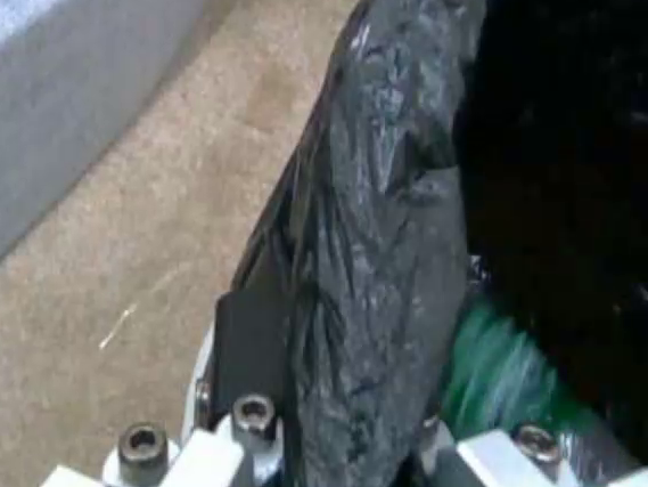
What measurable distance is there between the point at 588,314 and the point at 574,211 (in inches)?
1.34

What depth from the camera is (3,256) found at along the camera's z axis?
1.463 ft

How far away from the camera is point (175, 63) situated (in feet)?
2.018

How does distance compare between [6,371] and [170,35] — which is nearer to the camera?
[6,371]

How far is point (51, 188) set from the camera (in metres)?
0.466

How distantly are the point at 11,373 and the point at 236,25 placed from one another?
40.9cm

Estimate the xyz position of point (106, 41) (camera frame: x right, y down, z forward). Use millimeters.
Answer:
(-178, -124, 441)

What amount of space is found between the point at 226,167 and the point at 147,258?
0.119 meters

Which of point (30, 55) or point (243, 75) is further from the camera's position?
point (243, 75)

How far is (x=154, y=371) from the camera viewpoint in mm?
440

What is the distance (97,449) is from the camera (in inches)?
15.61

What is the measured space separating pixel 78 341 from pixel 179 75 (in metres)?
0.268

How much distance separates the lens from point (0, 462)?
14.60 inches

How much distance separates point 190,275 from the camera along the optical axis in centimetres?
49.4

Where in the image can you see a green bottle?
(499, 380)

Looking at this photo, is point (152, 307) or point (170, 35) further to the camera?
point (170, 35)

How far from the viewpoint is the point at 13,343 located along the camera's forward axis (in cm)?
41.5

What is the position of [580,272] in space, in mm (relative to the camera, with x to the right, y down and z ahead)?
(107, 10, 251)

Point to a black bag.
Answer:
(372, 249)
